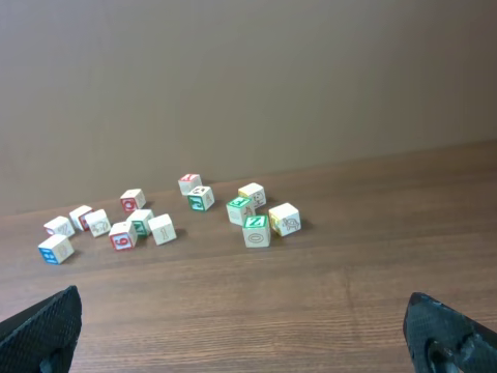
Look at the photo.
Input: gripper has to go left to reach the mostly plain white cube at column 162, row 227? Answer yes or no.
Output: Yes
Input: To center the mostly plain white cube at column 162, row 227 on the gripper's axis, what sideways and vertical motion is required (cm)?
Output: Move the gripper 11.7 cm to the left and 18.1 cm down.
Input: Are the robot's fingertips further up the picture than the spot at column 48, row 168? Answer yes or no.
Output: No.
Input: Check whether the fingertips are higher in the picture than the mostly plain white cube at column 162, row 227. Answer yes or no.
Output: No.
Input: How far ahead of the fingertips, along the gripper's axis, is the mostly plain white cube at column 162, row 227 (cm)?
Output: Estimated 33.7 cm.
